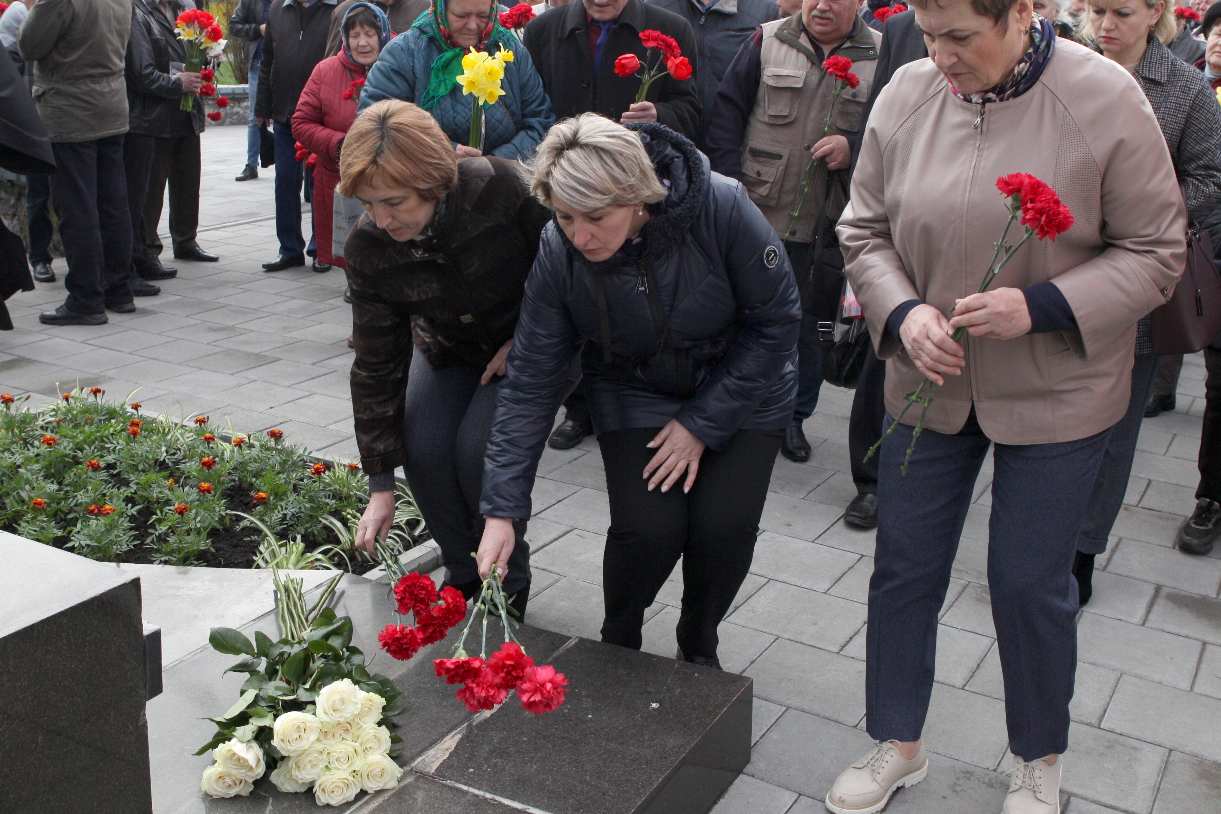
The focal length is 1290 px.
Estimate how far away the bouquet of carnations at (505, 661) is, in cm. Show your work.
Opposite edges: (395, 583), (564, 700)
Real size ≈ 38.6 cm
Size in the image = √((564 - 395)² + (700 - 583)²) = 206 px
Depth = focal length · real size / size in the image = 1290 · 38.6 / 206 = 241.7 cm
